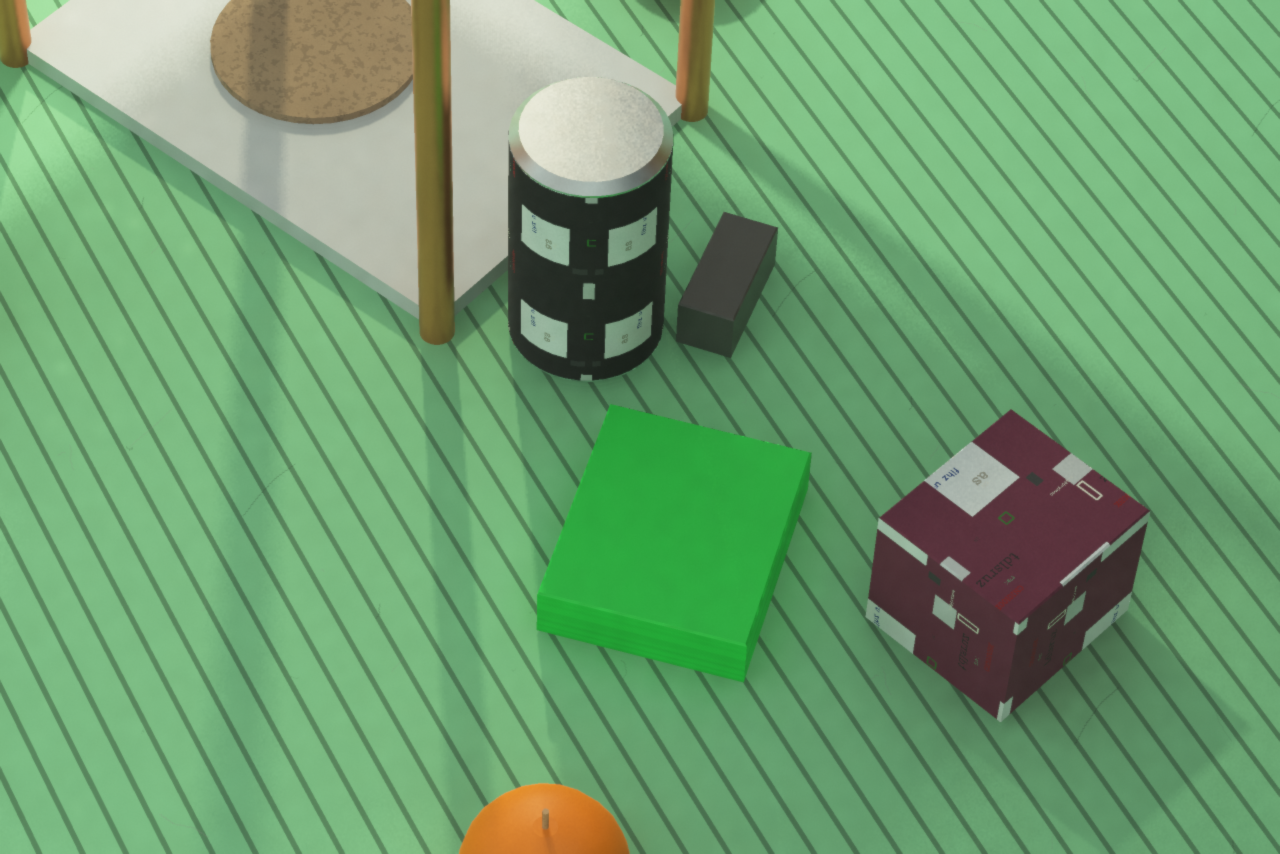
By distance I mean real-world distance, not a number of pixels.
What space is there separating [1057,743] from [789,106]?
35.6 centimetres

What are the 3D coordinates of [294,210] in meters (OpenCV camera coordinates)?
(-0.149, -0.094, 1.562)

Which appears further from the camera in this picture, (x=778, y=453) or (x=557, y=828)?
(x=778, y=453)

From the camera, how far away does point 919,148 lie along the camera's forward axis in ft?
5.28

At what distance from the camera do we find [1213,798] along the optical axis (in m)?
1.40

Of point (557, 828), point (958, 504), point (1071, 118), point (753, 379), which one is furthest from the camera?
point (1071, 118)

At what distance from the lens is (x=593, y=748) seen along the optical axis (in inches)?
55.17

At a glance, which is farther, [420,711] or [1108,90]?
[1108,90]

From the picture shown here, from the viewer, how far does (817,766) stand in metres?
1.40

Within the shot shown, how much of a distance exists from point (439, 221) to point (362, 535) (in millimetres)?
131

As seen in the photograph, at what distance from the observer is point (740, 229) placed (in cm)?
154.2

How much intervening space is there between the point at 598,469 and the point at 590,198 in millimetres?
111

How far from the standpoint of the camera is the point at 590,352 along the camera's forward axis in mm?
1498

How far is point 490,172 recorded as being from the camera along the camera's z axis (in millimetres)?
1580

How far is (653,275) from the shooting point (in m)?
1.48

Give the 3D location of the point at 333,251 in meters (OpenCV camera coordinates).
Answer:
(-0.131, -0.075, 1.550)

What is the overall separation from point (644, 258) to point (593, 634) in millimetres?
157
